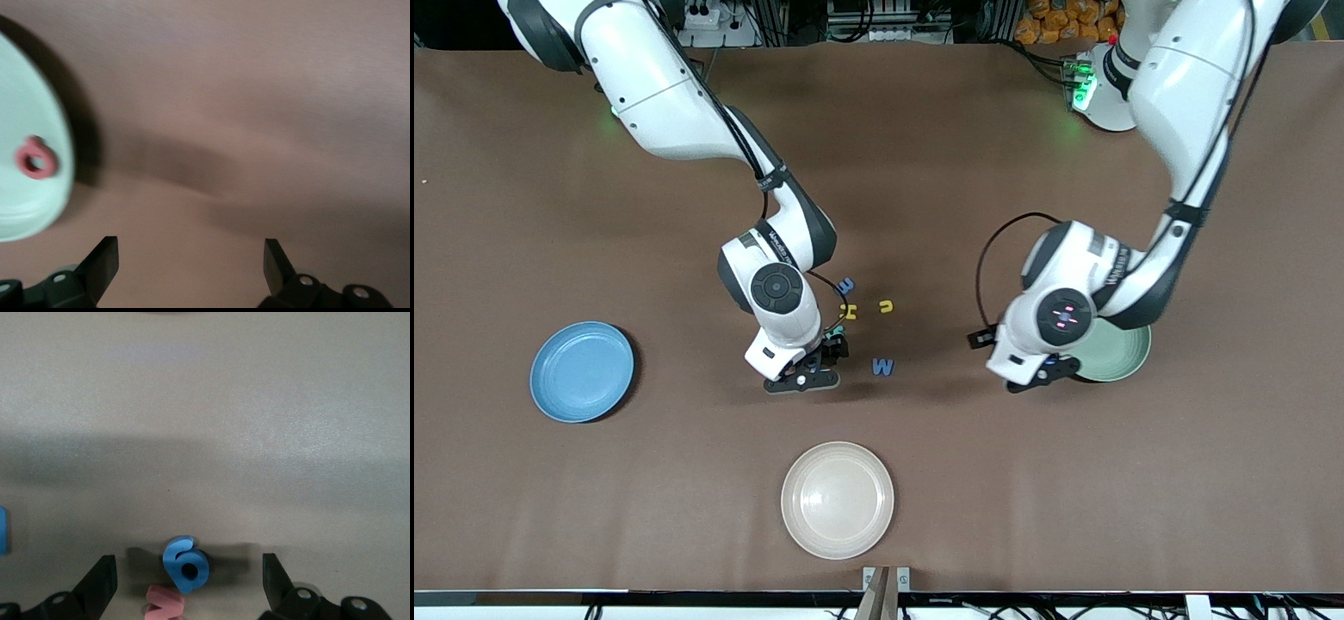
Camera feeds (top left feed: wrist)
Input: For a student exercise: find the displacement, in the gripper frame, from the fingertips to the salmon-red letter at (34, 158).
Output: Move the gripper 0.138 metres left, 0.056 metres up and 0.053 metres forward.
